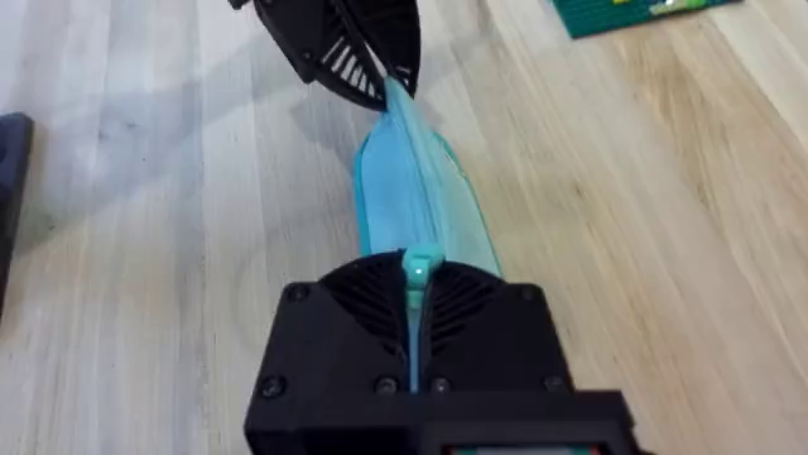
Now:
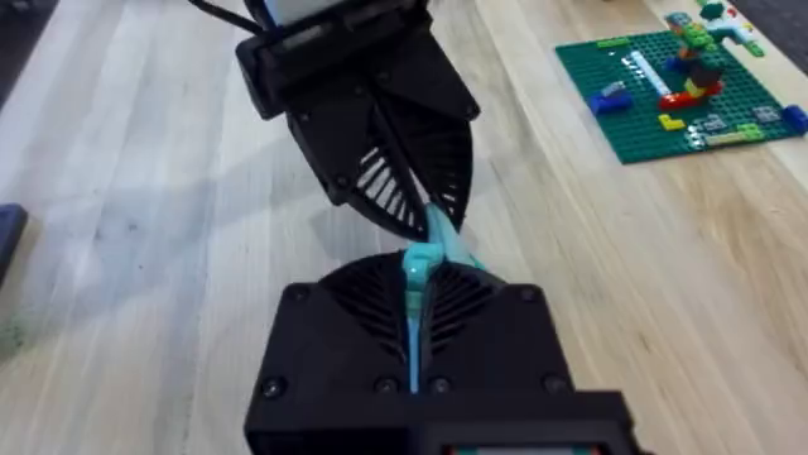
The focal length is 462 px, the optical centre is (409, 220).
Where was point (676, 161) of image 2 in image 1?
[621, 32]
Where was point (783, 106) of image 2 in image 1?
out of view
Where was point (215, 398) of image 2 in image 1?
[224, 257]
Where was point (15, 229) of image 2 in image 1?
[26, 134]
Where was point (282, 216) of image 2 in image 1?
[264, 108]
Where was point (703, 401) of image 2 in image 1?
[624, 231]
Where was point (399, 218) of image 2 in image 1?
[361, 89]
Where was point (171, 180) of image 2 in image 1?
[158, 82]
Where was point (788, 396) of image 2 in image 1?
[692, 222]
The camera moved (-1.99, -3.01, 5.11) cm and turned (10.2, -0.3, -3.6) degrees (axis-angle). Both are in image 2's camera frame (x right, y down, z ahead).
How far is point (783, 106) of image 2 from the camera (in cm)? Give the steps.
Match in image 1: out of view, so can't triangulate
Estimated depth ~ 40.2 cm
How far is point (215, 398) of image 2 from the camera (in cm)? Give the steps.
Match in image 1: (224, 257)
Lens distortion: small
Corrected for the turn = (224, 257) rotated by (-10.2, 0.3, 3.6) degrees = (217, 330)
Parallax in y = 330 - 398 = -68 px
Pixels from centre = 330 - 220 = 110 px
Depth = (focal length * move down - pixels from centre * move ahead) / parallax = (462 * (-3.01) - 110 * 5.11) / (-68) = (-1390.62 - 562.1) / (-68) = -1952.72 / (-68) = 28.7 cm
